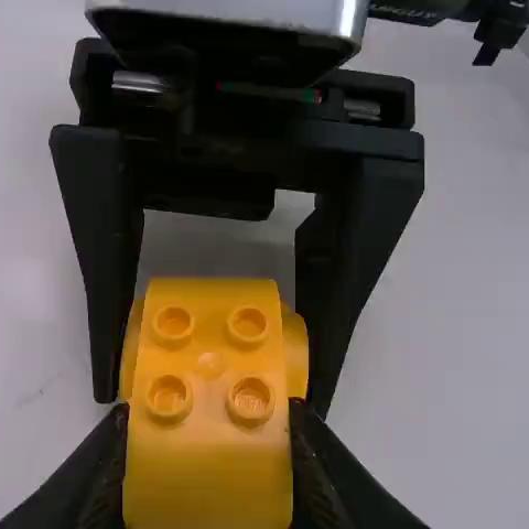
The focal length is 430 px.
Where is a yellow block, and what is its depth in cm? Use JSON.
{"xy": [216, 353], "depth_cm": 8.7}
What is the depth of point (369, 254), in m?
0.116
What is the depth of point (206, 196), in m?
0.149
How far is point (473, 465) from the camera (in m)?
0.142
